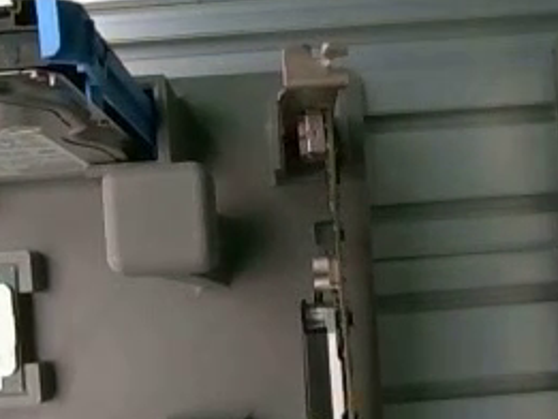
[request] Which one is closer to the lens, the spot at pixel x=276, y=212 or the spot at pixel x=125, y=193, in this image? Reply in plain English.
[reply] Should be the spot at pixel x=125, y=193.
[request] Judging from the image, how far is the spot at pixel x=283, y=204 from the spot at pixel x=276, y=212? Use inches. Reply in plain English.
[reply] They're about 0.2 in apart.
[request] The spot at pixel x=375, y=353 — depth? Use inches. Reply in plain English.
[reply] Approximately 14.2 in.
[request] What depth does the camera see the spot at pixel x=377, y=219 at? Use inches. Reply in plain English.
[reply] It's roughly 14.7 in from the lens.
[request] is the spot at pixel x=364, y=375 closer than 8.7 in to the camera
Answer yes or no.
[reply] no
[request] Estimate the camera's range to the spot at pixel x=283, y=204. Use inches. Reply in plain English.
[reply] I'd say 14.5 in.
